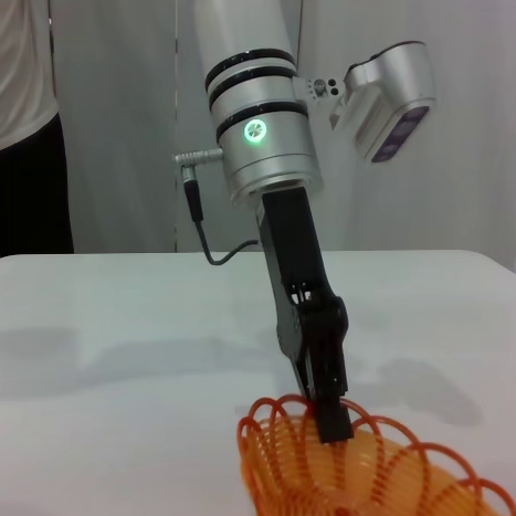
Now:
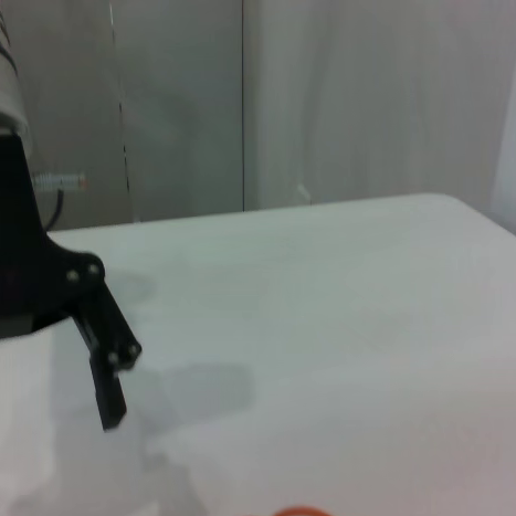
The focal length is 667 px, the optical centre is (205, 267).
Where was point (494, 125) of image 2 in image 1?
out of view
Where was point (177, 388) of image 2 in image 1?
[241, 361]
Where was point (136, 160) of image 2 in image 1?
[186, 224]
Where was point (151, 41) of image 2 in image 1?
[211, 118]
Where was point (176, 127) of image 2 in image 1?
[225, 196]
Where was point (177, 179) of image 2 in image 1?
[222, 244]
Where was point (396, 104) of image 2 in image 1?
[432, 179]
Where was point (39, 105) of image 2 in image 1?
[103, 167]
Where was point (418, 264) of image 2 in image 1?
[445, 298]
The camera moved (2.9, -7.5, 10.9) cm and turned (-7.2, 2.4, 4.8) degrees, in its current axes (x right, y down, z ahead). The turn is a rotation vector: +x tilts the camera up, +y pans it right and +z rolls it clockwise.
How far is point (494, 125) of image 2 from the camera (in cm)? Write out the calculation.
Same point in image 1: out of view, so can't triangulate
Estimated depth ≈ 81.4 cm
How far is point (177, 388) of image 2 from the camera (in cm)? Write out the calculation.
Same point in image 1: (241, 361)
Lens distortion: small
With the camera's turn undone = (241, 361) rotated by (7.2, -2.4, -4.8) degrees = (217, 274)
Parallax in y = 274 − 388 = -114 px
Pixels from centre = 274 − 267 = 7 px
Depth = (focal length × move down − pixels from centre × move ahead) / parallax = (667 × (-7.5) − 7 × 10.9) / (-114) = (-5002.5 − 76.3) / (-114) = -5078.8 / (-114) = 44.6 cm
